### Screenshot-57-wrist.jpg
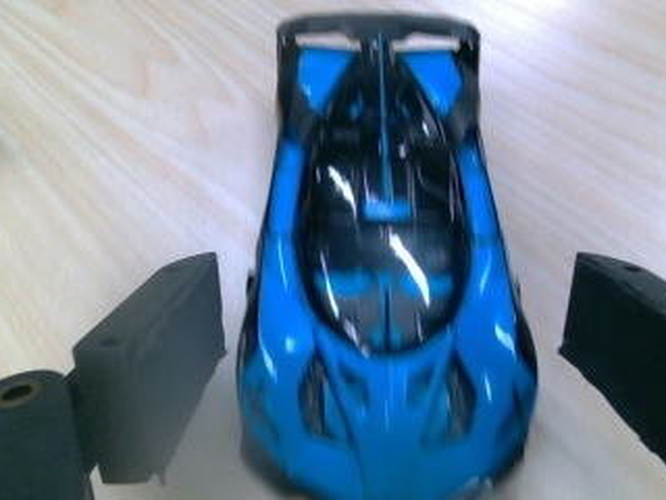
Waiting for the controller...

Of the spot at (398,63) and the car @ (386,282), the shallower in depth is the car @ (386,282).
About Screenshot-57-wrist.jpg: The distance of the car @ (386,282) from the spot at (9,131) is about 157mm.
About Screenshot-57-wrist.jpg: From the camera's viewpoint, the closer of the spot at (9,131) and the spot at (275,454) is the spot at (275,454).
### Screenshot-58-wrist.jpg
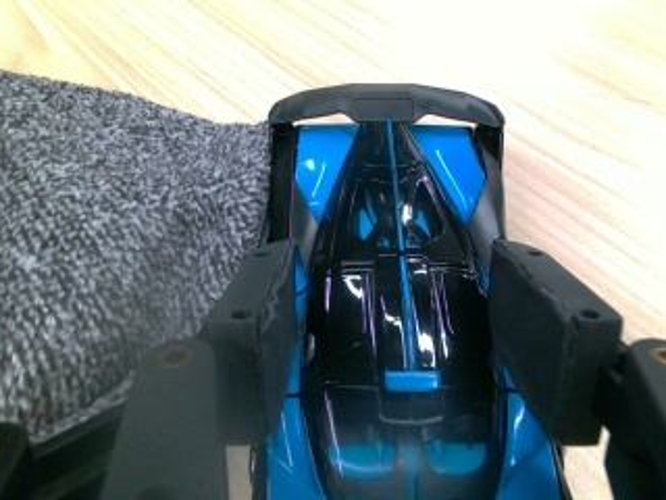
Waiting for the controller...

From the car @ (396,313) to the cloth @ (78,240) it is 72mm.
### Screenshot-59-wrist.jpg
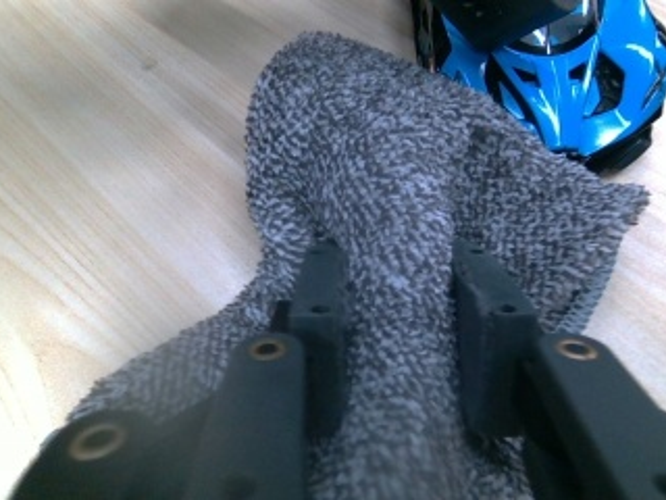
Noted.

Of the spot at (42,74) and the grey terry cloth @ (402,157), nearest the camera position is the grey terry cloth @ (402,157).
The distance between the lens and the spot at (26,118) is 154mm.
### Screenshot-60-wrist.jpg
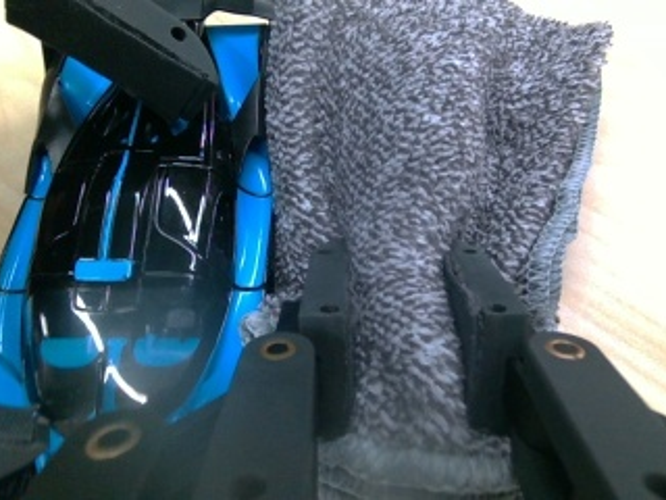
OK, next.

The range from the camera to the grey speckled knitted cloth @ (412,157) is 83mm.
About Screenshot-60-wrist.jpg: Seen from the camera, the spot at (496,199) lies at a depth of 94mm.
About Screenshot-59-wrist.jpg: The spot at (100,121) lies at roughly 152mm from the camera.
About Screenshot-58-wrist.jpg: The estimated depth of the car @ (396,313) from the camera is 85mm.
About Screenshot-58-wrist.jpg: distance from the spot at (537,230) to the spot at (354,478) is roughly 105mm
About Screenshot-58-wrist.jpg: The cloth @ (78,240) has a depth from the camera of 102mm.
